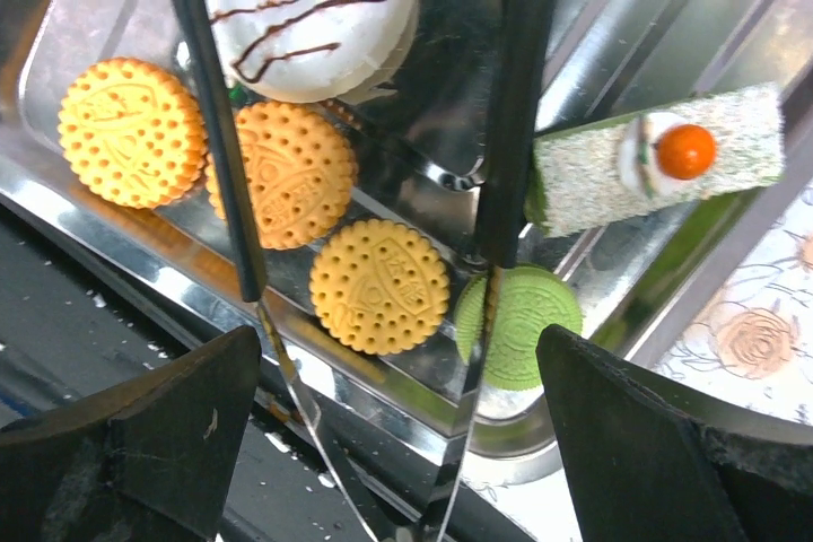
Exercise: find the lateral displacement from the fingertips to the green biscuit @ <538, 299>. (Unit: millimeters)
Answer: 47 millimeters to the right
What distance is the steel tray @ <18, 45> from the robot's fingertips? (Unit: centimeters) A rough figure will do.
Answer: about 16 centimeters
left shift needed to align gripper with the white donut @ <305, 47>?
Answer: yes
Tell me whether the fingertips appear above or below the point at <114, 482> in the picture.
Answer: above
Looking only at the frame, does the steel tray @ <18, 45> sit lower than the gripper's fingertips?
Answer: no
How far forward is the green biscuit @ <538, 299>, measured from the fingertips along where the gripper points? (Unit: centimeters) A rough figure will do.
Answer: about 2 centimeters
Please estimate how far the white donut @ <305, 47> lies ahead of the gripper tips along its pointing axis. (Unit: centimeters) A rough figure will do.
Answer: about 5 centimeters
